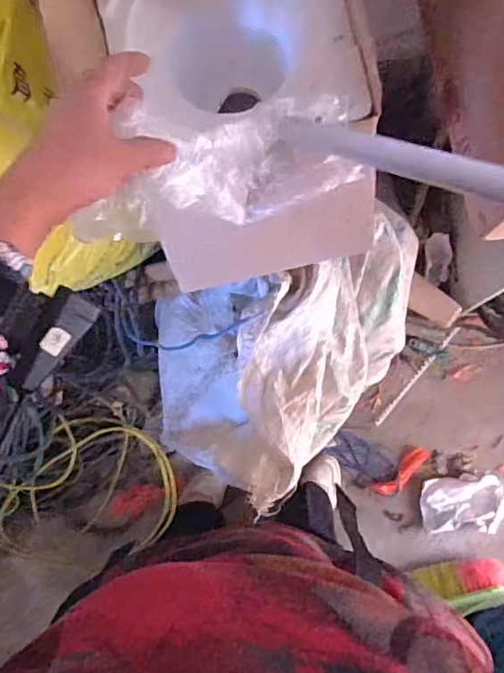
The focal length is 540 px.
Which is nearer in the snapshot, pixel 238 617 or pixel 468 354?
pixel 238 617

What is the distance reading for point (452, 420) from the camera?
1.215m

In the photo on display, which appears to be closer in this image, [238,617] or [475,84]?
[238,617]

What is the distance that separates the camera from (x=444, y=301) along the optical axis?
1.181 meters

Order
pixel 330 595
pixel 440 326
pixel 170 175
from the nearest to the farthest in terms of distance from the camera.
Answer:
pixel 330 595, pixel 170 175, pixel 440 326

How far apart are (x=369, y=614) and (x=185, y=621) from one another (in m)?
0.099

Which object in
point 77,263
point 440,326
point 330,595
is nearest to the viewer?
point 330,595

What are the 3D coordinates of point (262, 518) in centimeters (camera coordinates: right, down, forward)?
(1.2, 22.2, 65.1)

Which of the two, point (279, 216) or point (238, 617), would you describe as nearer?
point (238, 617)

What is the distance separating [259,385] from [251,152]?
30.6 centimetres

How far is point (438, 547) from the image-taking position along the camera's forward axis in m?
1.163

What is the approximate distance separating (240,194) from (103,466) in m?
0.841

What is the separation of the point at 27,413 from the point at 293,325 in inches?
21.56

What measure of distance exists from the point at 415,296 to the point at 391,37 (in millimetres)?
497

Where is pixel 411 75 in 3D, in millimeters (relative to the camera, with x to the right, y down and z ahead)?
(280, -456, 988)

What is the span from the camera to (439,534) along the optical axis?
1167 millimetres

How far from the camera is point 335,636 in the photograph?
24.7 centimetres

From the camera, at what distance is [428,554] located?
45.20 inches

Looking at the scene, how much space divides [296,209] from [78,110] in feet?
0.771

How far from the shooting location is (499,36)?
0.523m

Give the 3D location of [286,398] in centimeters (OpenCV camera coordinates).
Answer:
(4.3, 8.0, 68.7)

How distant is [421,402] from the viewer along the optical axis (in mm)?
1219

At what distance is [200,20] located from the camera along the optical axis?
0.567m
